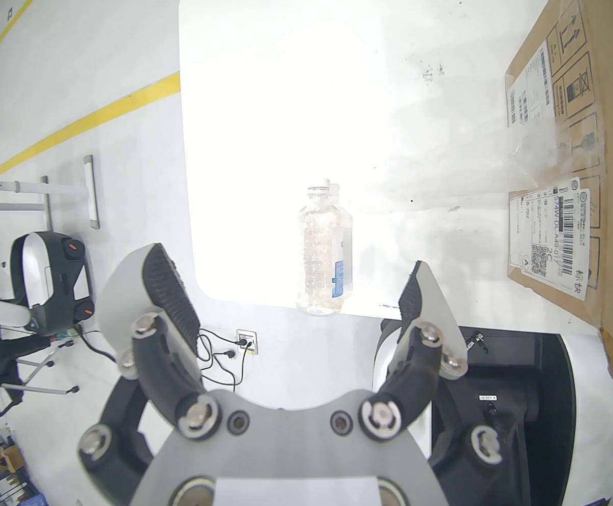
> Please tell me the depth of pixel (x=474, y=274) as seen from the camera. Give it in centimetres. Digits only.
30.4
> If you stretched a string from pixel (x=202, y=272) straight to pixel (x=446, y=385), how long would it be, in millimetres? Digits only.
446
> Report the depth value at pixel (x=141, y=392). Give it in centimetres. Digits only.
7.6
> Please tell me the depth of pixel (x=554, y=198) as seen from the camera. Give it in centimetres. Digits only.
17.9
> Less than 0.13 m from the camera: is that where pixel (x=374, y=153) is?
No
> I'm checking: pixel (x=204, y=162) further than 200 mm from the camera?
Yes
